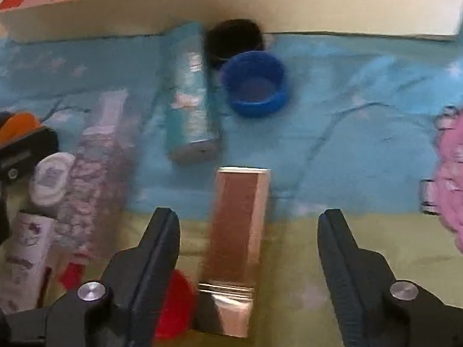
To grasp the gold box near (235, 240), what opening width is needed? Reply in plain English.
1.7 cm or so.
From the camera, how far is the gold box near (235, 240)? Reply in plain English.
11.8 cm from the camera.
